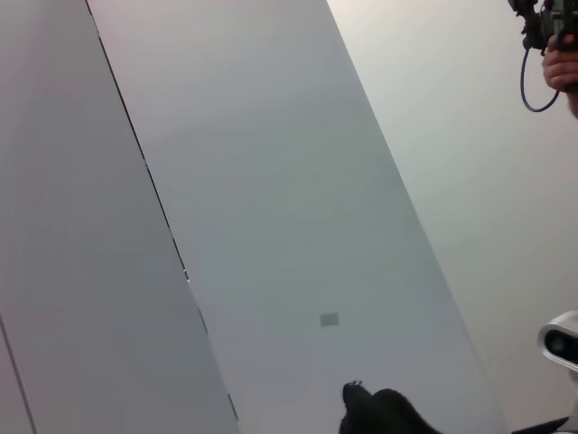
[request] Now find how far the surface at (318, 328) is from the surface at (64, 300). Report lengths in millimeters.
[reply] 462
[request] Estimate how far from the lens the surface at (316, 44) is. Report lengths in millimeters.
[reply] 1041
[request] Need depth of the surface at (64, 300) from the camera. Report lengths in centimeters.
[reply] 66.6
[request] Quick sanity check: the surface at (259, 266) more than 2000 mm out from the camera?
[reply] no
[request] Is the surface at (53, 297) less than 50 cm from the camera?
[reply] no
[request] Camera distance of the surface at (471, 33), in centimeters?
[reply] 173.2
